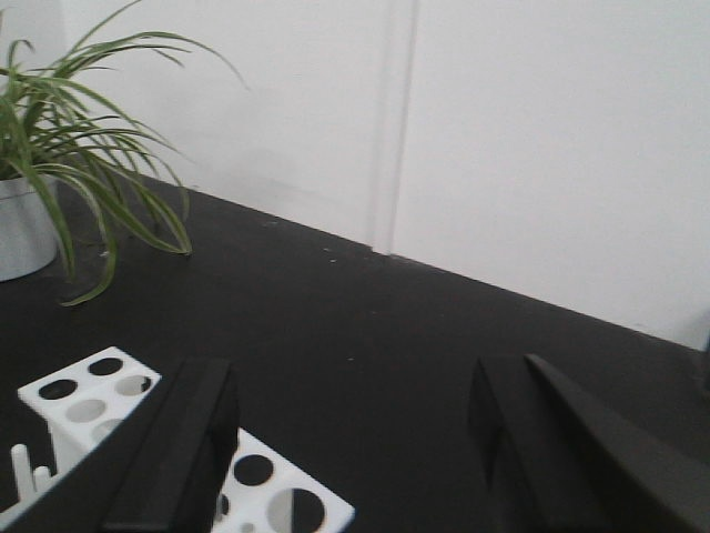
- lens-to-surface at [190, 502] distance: 0.078 meters
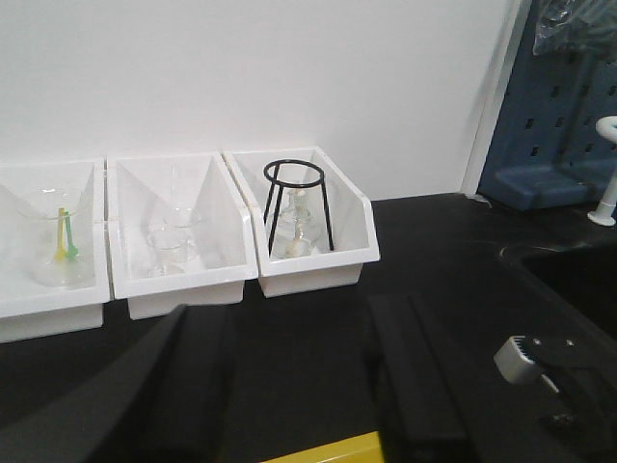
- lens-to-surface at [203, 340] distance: 0.099 meters
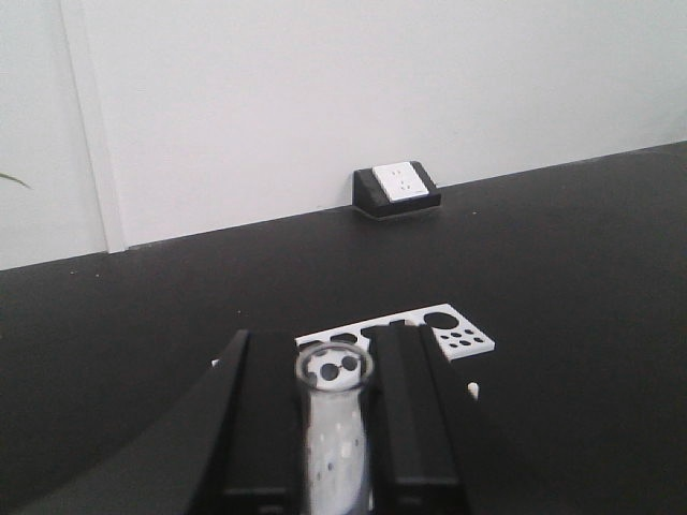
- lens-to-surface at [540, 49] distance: 1.122 meters
